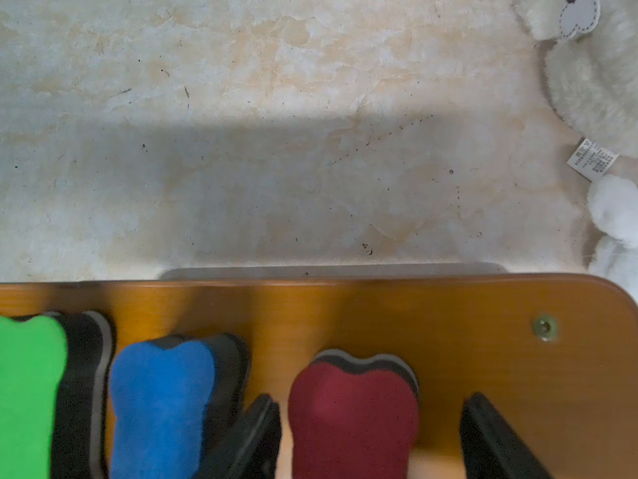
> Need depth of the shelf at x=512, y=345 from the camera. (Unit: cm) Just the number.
10.2
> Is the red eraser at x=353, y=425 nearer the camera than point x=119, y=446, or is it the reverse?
red eraser at x=353, y=425
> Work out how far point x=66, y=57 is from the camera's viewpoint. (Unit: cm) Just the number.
36.1
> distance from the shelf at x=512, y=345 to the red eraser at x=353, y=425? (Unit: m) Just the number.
0.057
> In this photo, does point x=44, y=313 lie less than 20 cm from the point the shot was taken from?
yes
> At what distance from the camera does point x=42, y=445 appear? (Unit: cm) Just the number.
12.2
